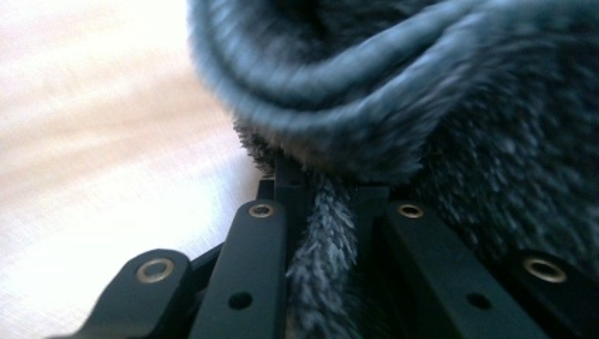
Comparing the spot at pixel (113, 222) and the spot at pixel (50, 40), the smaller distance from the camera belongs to the spot at pixel (113, 222).
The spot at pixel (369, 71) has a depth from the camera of 6.4 cm.
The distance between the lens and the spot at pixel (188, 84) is 15.3 cm.
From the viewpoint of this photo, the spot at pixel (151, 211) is 12.9 cm away.
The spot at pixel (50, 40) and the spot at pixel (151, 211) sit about 10.5 cm from each other.
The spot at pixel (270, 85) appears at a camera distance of 7.4 cm.
